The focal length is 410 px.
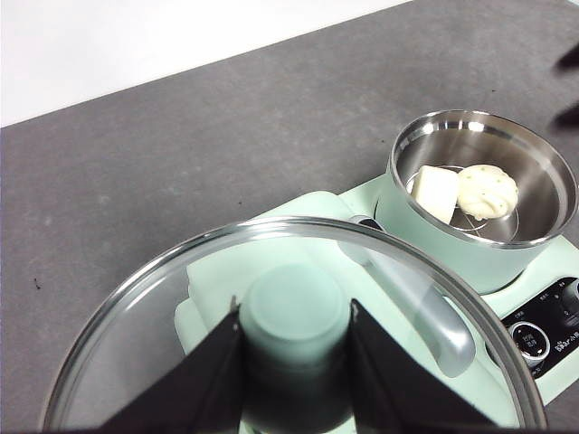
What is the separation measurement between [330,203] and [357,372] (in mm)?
310

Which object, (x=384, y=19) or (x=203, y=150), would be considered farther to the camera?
(x=384, y=19)

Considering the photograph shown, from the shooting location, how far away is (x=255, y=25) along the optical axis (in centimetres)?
67.4

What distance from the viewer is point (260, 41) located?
2.298ft

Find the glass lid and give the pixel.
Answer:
[163, 307]

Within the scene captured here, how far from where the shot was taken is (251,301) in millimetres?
109

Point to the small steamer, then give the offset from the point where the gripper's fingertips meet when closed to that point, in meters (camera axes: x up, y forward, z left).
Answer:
[479,194], offset (0.050, 0.253, -0.166)

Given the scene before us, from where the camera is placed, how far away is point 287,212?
0.39 m

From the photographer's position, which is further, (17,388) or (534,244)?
(17,388)

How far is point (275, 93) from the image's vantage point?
637 mm

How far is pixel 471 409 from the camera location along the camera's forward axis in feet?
0.23

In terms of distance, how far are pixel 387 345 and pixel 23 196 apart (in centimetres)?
54.4

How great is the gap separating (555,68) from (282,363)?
796mm

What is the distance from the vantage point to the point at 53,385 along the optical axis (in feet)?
0.44

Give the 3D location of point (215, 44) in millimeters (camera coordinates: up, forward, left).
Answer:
(276, 659, 129)

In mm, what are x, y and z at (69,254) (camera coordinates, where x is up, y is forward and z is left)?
(-41, 456, 250)

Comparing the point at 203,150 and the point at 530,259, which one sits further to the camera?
the point at 203,150

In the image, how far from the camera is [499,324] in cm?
15.8

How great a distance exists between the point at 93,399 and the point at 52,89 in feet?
1.85

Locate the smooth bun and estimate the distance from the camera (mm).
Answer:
(435, 193), 361 mm
